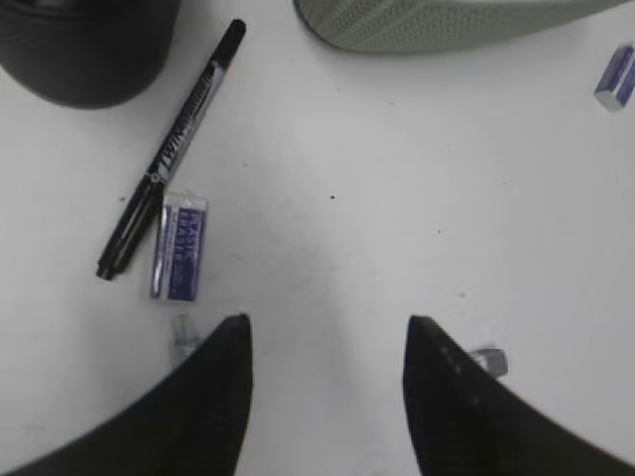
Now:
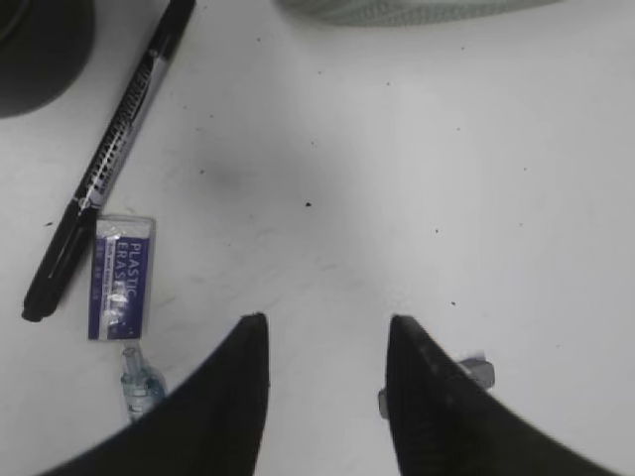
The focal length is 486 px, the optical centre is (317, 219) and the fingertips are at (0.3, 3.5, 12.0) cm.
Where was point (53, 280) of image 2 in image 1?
[125, 241]
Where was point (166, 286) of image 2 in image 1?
[212, 260]
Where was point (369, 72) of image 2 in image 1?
[376, 93]
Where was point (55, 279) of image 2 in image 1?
[126, 240]
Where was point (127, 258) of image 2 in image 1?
[187, 226]
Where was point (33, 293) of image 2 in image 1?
[108, 251]
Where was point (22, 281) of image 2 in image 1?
[97, 243]
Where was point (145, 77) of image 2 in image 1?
[208, 81]
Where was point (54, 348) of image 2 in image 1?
[119, 307]
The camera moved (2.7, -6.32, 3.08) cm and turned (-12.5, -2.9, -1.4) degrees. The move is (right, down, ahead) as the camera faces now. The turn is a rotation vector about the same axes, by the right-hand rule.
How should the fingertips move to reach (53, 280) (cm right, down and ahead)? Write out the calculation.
In image 1: (125, 241)
Lens distortion: small
Corrected for the turn = (125, 241) rotated by (12.5, 2.9, 1.4) degrees = (151, 130)
Parallax in y = 130 - 280 = -150 px
Pixels from centre = 130 - 219 = -89 px
Depth = (focal length · move down - pixels from centre · move ahead) / parallax = (486 · (-6.32) - (-89) · 3.08) / (-150) = (-3071.52 - (-274.12)) / (-150) = -2797.4 / (-150) = 18.6 cm
Right of the camera = (x - centre x) · depth / focal length = (53 - 317) · 18.6 / 486 = -10.1 cm
Down from the camera = (y - centre y) · depth / focal length = (280 - 219) · 18.6 / 486 = 2.3 cm
From the fingertips = (right, down, depth) - fingertips = (-10.1, 2.3, 18.6) - (0.3, 3.5, 12.0) = (-10.4, -1.2, 6.6) cm
Is that point where the fingertips would close? no
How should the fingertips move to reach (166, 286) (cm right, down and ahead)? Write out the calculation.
In image 1: (212, 260)
Lens distortion: small
Corrected for the turn = (212, 260) rotated by (12.5, 2.9, 1.4) degrees = (237, 151)
Parallax in y = 151 - 286 = -135 px
Pixels from centre = 151 - 219 = -68 px
Depth = (focal length · move down - pixels from centre · move ahead) / parallax = (486 · (-6.32) - (-68) · 3.08) / (-135) = (-3071.52 - (-209.44)) / (-135) = -2862.08 / (-135) = 21.2 cm
Right of the camera = (x - centre x) · depth / focal length = (166 - 317) · 21.2 / 486 = -6.6 cm
Down from the camera = (y - centre y) · depth / focal length = (286 - 219) · 21.2 / 486 = 2.9 cm
From the fingertips = (right, down, depth) - fingertips = (-6.6, 2.9, 21.2) - (0.3, 3.5, 12.0) = (-6.9, -0.6, 9.2) cm
Is that point where the fingertips would close? no
